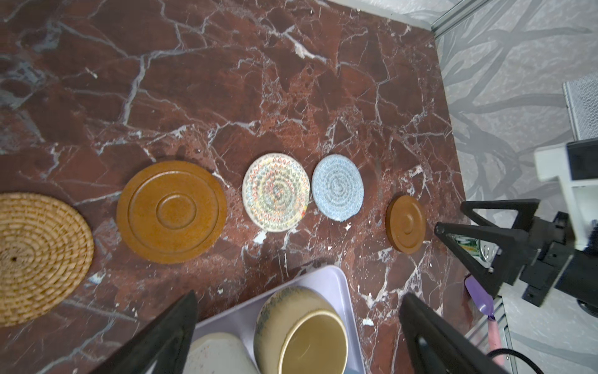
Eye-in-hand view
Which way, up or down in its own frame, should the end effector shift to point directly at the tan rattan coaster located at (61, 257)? Move down.
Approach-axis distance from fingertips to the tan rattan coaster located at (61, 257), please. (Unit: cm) About 8.6 cm, forward only.
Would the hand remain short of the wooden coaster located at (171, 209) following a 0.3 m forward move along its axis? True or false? False
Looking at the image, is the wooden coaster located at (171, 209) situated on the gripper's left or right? Easy: left.
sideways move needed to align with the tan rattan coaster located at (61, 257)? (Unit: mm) Around 224 mm left.
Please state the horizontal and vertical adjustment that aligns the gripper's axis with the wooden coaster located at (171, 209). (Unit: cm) Move the gripper 14.6 cm left and 4.4 cm down.
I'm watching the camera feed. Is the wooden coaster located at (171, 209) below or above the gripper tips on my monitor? The wooden coaster located at (171, 209) appears above the gripper tips in the picture.
